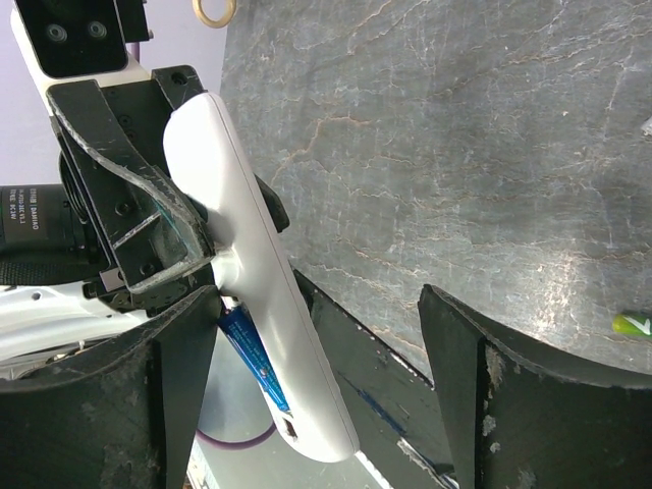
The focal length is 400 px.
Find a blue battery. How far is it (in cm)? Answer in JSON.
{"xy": [250, 351], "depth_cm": 14.3}
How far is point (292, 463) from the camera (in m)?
0.499
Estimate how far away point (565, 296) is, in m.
0.242
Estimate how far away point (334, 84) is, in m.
0.405
